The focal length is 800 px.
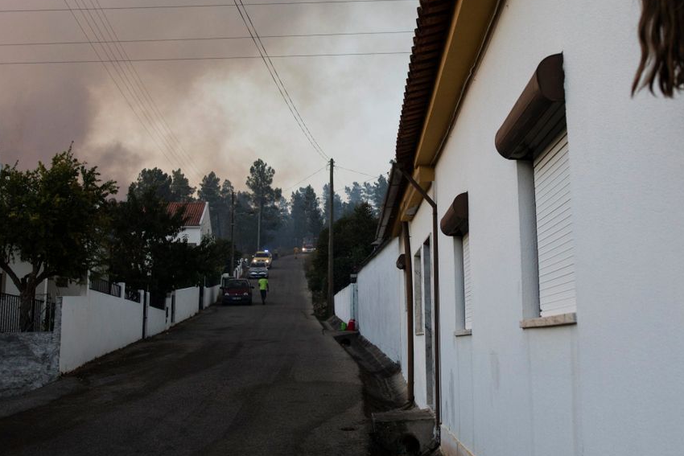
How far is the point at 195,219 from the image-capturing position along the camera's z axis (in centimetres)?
6214

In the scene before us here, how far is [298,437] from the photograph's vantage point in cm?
945

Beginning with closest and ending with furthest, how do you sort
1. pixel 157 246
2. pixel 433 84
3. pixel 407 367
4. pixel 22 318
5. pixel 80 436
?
pixel 433 84 < pixel 80 436 < pixel 407 367 < pixel 22 318 < pixel 157 246

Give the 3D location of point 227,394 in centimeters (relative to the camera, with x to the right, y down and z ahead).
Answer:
(-173, 253, 1261)

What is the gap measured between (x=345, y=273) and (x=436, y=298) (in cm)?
3979

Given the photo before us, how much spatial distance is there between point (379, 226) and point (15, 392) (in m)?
8.82

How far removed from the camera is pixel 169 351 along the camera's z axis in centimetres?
2046

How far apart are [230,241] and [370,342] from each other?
125 feet

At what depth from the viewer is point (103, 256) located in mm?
19431

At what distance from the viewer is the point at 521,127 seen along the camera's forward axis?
4.52m

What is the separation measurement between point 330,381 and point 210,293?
33.8 metres

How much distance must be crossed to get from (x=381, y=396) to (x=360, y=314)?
14563mm

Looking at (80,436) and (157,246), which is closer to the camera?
(80,436)

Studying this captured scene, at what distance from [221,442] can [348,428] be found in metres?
1.68

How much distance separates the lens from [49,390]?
1437cm

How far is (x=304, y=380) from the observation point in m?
14.1

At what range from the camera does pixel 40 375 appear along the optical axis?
15.2 metres

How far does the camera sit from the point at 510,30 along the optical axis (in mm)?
5229

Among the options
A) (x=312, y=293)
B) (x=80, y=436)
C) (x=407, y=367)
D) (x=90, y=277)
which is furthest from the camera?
(x=312, y=293)

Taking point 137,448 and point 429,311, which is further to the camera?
point 429,311

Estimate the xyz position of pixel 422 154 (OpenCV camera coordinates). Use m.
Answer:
(1.04, -0.95, 10.22)

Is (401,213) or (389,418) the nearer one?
(389,418)

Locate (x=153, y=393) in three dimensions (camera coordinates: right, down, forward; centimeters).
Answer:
(-293, 258, 1300)
